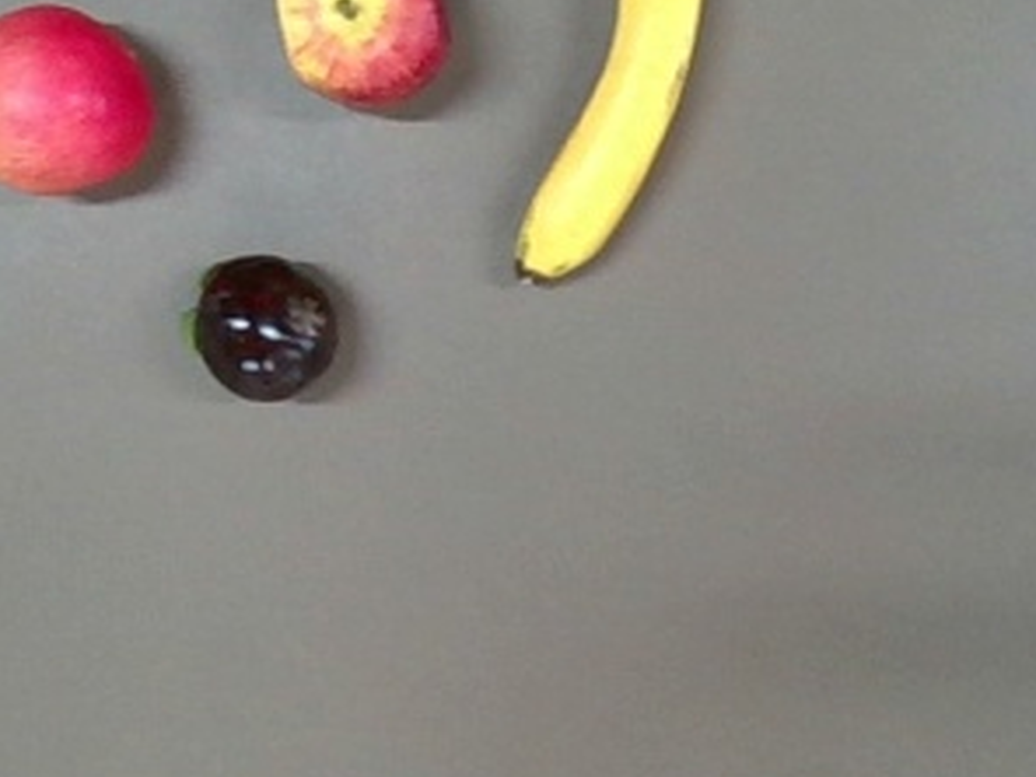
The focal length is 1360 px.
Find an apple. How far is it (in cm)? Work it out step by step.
Pixel: (358, 12)
Edge pixels: (278, 15), (442, 15)
Span in pixels = 442 - 278 = 164 px
Real span ~ 6.3 cm
Depth = focal length * real span / span in pixels = 1360 * 6.3 / 164 = 52.2 cm
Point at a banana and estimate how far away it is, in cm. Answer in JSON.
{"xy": [621, 33], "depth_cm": 55.1}
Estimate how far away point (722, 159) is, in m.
0.587
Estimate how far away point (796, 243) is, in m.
0.591
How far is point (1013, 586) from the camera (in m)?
0.609
